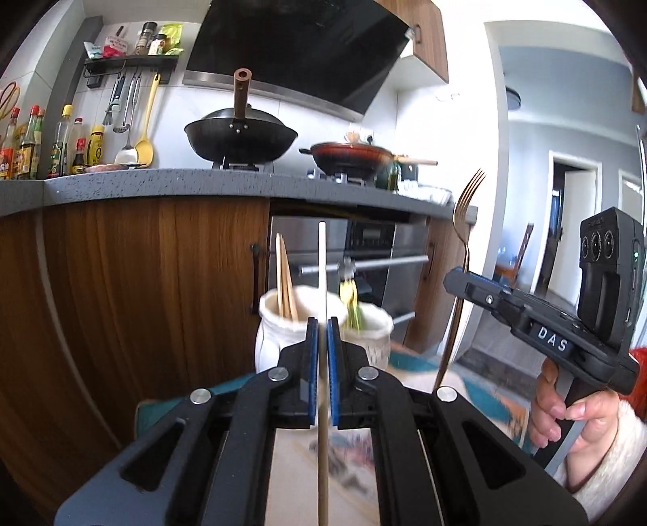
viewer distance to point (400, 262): 701 millimetres
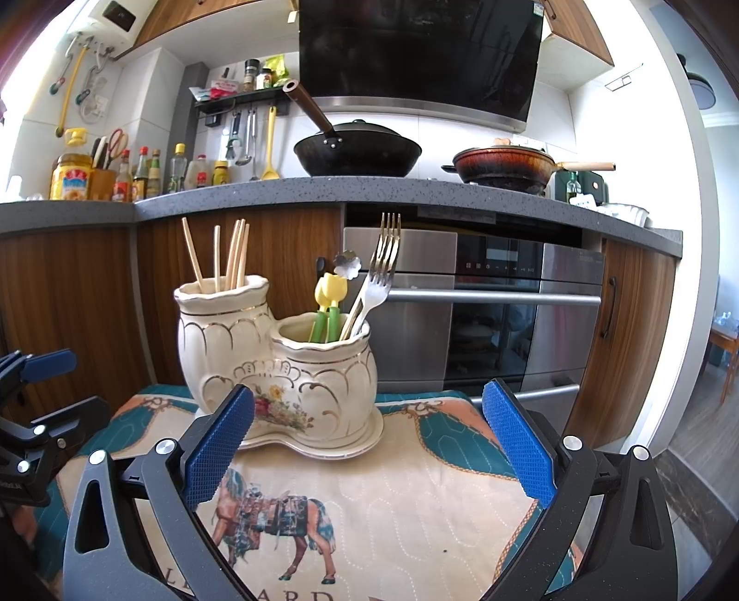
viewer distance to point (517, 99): 790 millimetres
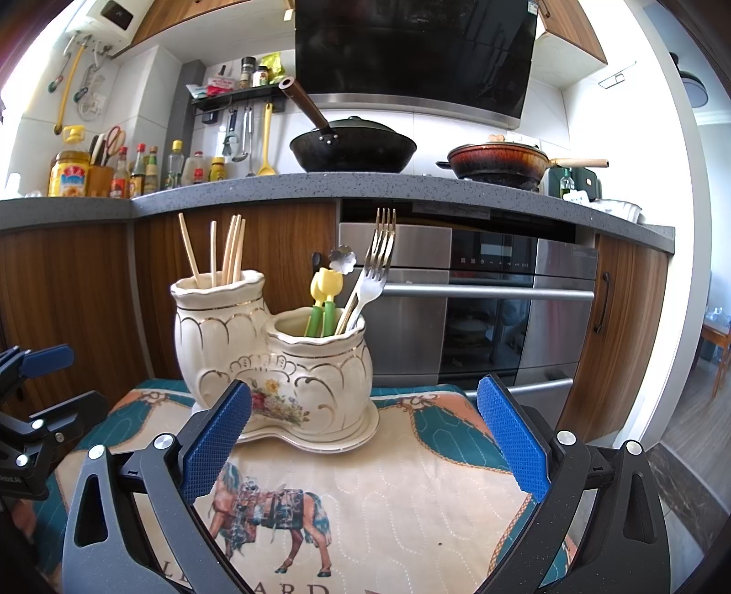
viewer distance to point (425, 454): 223 millimetres
